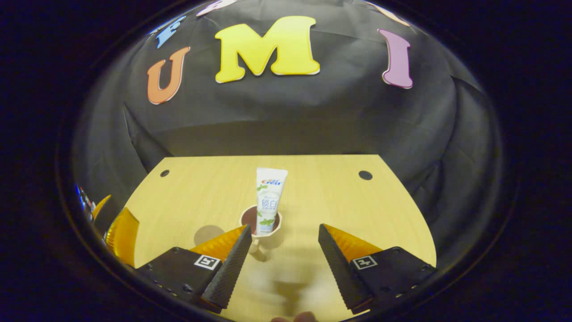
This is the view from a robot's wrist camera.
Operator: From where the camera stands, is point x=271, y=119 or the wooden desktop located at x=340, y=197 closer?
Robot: wooden desktop located at x=340, y=197
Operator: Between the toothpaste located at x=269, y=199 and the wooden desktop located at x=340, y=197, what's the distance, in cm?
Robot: 24.0
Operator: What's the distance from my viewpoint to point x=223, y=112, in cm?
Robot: 44.2
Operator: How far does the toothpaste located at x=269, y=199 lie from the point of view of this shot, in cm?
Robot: 20.9
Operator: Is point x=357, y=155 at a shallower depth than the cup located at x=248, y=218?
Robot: No
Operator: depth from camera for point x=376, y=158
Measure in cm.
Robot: 51.9
